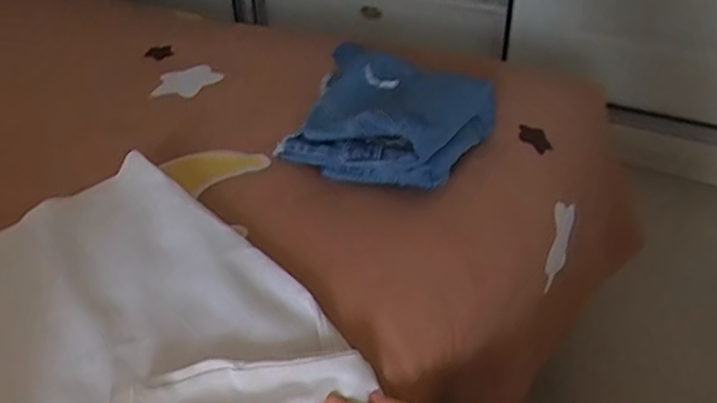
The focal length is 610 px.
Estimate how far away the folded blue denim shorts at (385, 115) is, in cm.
68.9
